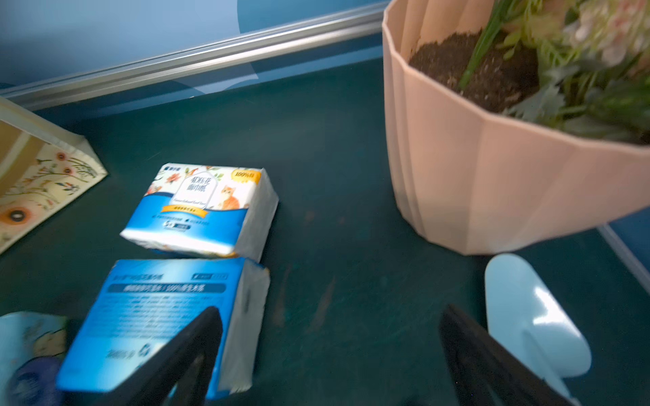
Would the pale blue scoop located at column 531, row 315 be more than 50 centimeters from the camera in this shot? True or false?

false

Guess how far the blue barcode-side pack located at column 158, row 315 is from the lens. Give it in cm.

Roughly 19.0 centimeters.

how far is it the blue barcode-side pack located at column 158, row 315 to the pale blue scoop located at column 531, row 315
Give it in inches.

Approximately 12.8 inches.

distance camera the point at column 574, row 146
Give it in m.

The depth is 0.092 meters.

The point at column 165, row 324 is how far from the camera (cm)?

About 18.5 centimeters from the camera.

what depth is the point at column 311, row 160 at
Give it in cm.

Depth: 34.1 centimeters.

